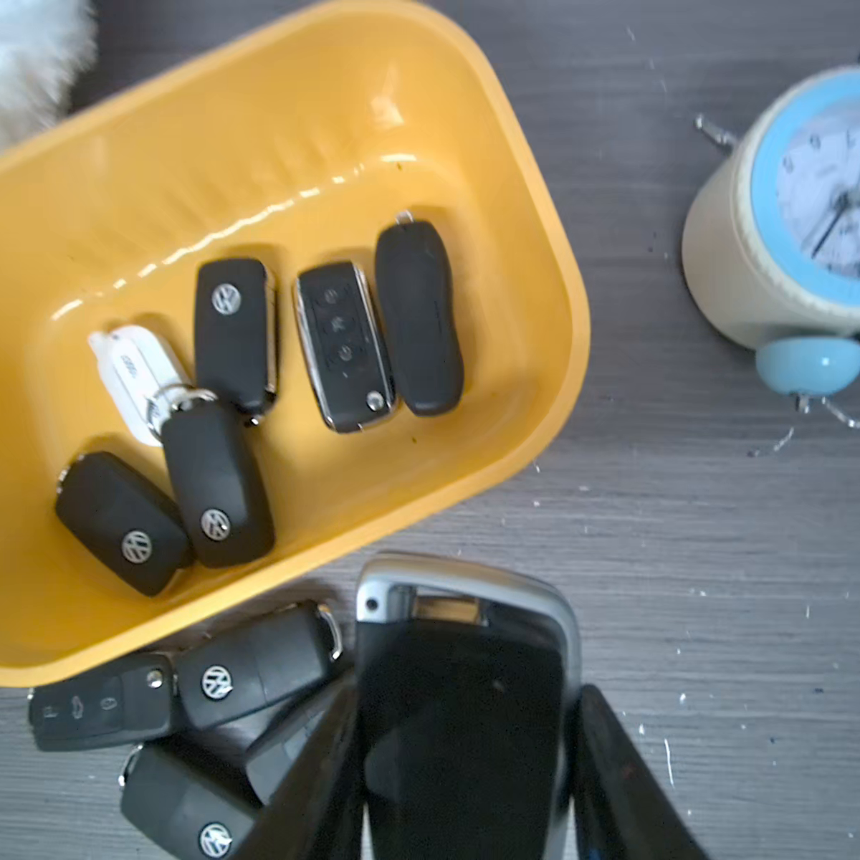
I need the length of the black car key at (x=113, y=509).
It's 2.5 inches long.
